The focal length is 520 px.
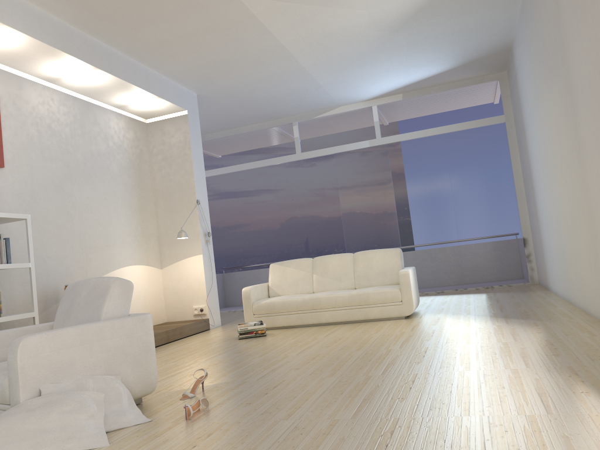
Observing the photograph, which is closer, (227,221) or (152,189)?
(152,189)

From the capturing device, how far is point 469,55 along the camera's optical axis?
779 cm

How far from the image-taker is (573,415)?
2241mm

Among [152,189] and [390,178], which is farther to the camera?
[390,178]

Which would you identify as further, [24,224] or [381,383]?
[24,224]

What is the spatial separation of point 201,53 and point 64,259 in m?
3.02

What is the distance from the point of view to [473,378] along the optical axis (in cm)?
304

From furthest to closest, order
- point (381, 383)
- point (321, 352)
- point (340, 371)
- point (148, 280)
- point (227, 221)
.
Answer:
point (227, 221), point (148, 280), point (321, 352), point (340, 371), point (381, 383)

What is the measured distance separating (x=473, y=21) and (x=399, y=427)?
580 centimetres

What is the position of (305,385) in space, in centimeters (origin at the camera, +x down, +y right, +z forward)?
(104, 4, 338)

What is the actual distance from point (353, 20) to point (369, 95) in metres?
3.01

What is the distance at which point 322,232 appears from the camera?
1529 cm

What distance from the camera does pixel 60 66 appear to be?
18.7ft

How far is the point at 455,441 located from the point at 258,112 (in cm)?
795

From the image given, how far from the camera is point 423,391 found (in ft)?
9.48

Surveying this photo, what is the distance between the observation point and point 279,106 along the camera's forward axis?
9.17 meters

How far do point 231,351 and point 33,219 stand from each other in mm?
2592

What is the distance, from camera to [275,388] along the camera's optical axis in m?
3.39

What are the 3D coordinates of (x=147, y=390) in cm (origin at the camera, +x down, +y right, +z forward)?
(107, -98, 335)

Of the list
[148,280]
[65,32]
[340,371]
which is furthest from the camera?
[148,280]

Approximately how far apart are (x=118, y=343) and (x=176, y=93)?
5045 millimetres

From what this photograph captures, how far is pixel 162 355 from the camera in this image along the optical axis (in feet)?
17.9

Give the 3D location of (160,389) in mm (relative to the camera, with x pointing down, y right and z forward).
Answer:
(1196, -1013, 3782)
